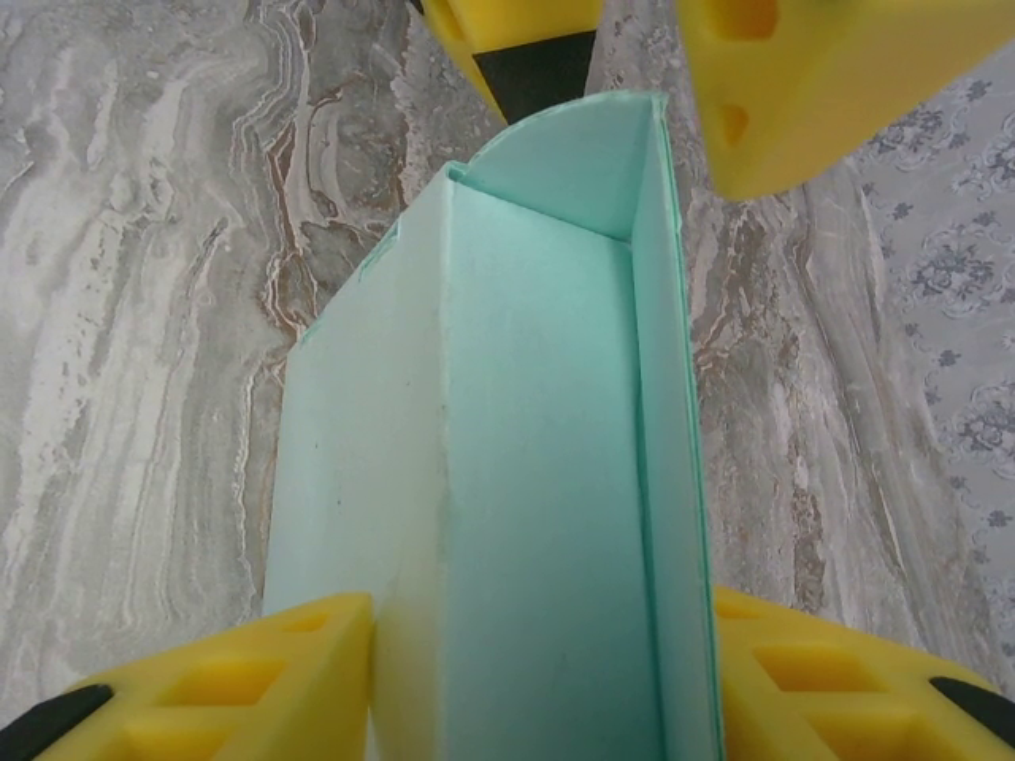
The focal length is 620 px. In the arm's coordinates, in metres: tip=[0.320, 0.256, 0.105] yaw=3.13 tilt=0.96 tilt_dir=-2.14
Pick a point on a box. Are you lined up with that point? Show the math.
Box: pixel (508, 476)
Where the gripper would land if lowered vertically: (516, 615)
Offset right in the picture ≈ -0.012 m
Offset up in the picture ≈ 0.018 m
Picture right, in the arm's axes = (cos(yaw), sin(yaw)) = (cos(3.13), sin(3.13)) = (-1.000, 0.012)
Picture up, in the arm's axes = (-sin(yaw), cos(yaw)) = (-0.012, -1.000)
Move = offset right × picture right + offset up × picture up = -0.012 × (-1.000, 0.012) + 0.018 × (-0.012, -1.000) = (0.012, -0.018) m
Target = tip + move = (0.320, 0.256) + (0.012, -0.018) = (0.332, 0.238) m
Length of the move = √(0.012² + (-0.018)²) = 0.022 m
Lined up (within 0.02 m)? 0.022 ≥ 0.02, so no
